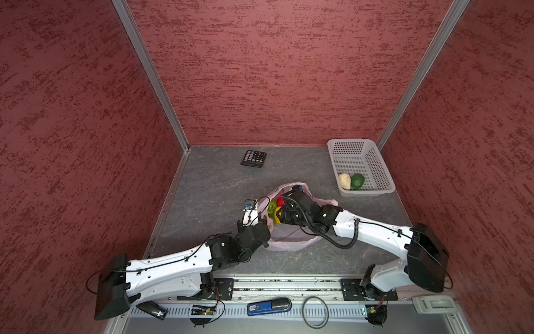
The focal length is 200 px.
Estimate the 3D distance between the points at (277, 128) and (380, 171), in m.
0.60
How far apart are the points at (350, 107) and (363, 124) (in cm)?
15.8
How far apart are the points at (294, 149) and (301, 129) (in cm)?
13.7
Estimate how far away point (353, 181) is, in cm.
101.7
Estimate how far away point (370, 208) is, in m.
0.99
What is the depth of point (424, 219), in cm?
89.9
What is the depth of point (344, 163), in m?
1.16
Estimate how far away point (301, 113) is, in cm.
108.3
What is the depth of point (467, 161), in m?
0.71
